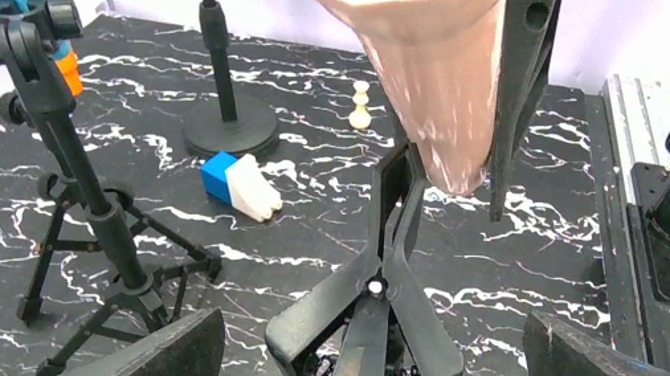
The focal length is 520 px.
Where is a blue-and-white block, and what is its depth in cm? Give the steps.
Pixel: (235, 182)
Endpoints: (217, 155), (262, 220)
Size in the image = sqrt((262 - 217)^2 + (220 - 155)^2) = 79 px
True size: about 8.2 cm
Distance = focal length * true size / size in the image = 520 * 8.2 / 79 = 54.0 cm
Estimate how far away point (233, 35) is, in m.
0.74
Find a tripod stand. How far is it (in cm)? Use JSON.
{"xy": [43, 103], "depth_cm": 23.1}
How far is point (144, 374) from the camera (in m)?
0.10
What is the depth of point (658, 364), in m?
0.45
